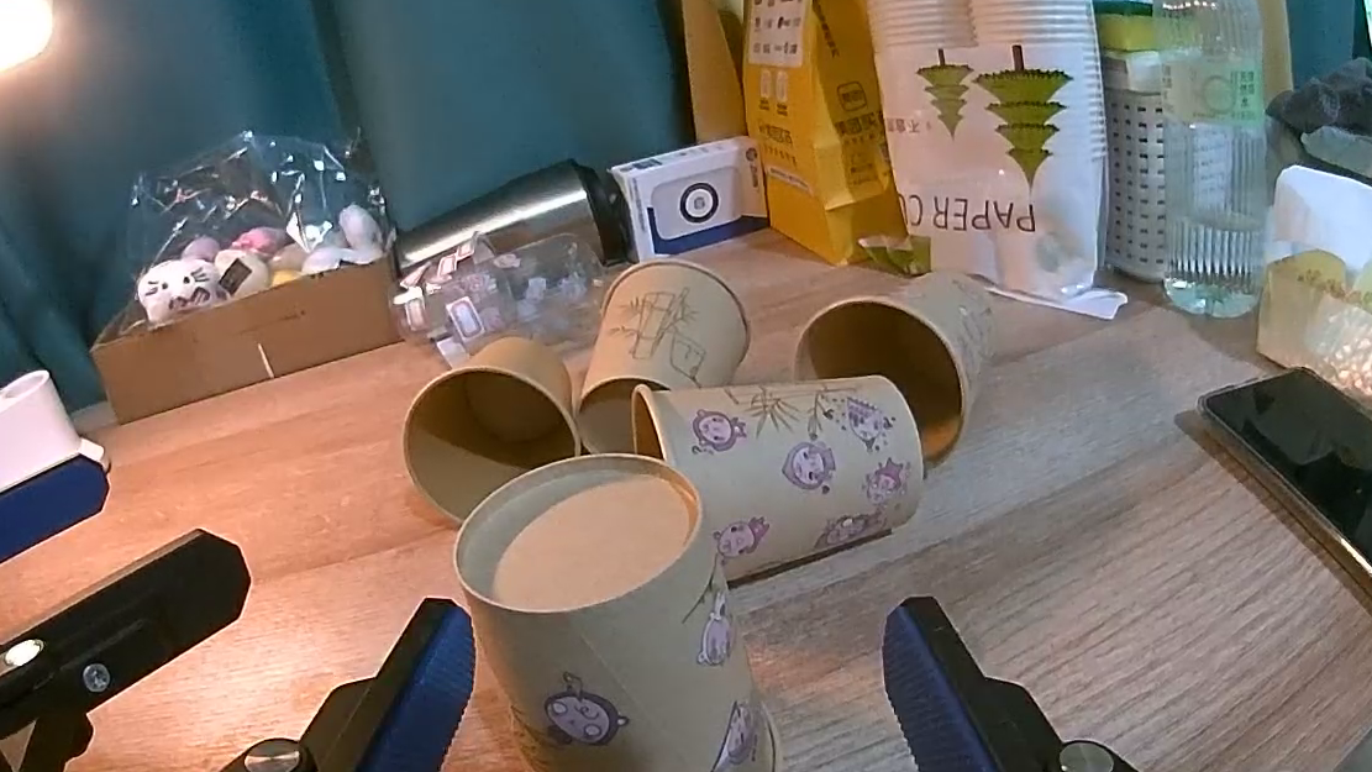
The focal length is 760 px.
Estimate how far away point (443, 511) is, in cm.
29.4
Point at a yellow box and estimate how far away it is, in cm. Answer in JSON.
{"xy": [809, 58], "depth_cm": 44.4}
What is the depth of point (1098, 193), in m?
0.36
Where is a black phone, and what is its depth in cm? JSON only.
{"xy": [1282, 448], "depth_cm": 22.6}
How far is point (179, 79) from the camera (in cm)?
46.7
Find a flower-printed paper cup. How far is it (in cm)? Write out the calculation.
Pixel: (802, 471)
Edge pixels: (775, 384), (784, 565)
Span in the image = sqrt((784 - 775)^2 + (565 - 384)^2) = 181 px
True span ≈ 5.6 cm
Depth = focal length * true span / span in the image = 760 * 5.6 / 181 = 23.5 cm
